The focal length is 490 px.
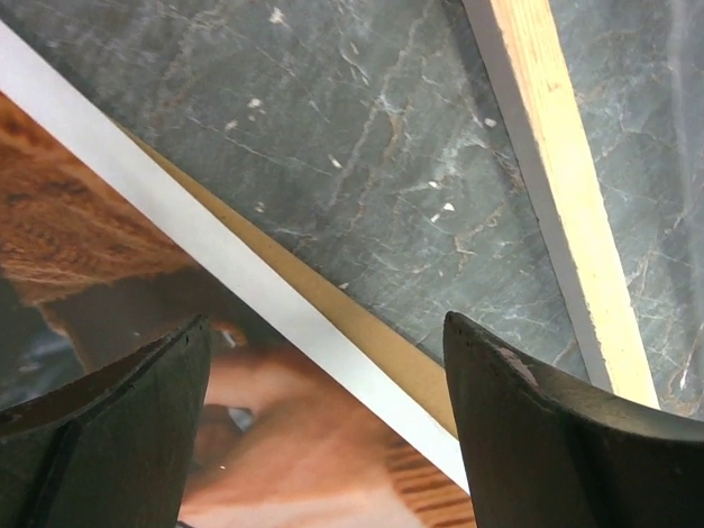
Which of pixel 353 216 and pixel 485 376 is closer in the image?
pixel 485 376

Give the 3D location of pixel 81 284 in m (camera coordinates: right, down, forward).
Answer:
(-0.095, 0.007, 0.165)

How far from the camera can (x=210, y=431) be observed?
0.195 m

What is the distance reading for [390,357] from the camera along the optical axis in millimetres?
193

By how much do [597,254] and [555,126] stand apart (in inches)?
1.86

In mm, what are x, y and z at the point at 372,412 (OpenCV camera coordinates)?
(8, 61, 200)

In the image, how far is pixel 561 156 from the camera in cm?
15.3

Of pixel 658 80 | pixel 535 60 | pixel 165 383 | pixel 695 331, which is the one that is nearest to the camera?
pixel 165 383

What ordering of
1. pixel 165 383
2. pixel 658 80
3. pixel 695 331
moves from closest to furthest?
pixel 165 383 → pixel 658 80 → pixel 695 331

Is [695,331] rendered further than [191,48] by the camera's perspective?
Yes

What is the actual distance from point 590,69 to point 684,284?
0.321 ft

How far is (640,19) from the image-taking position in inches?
6.23

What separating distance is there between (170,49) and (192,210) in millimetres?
50

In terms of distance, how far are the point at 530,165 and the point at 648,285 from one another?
0.246 ft

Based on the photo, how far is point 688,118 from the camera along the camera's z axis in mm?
172

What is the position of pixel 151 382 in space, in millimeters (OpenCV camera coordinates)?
(-41, 24, 96)

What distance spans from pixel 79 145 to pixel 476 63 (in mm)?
129

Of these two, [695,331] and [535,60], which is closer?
[535,60]

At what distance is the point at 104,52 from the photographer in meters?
0.143

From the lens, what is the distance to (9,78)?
137mm

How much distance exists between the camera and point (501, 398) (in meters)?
0.098

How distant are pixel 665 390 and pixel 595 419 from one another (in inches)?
7.13

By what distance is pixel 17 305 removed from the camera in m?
0.165
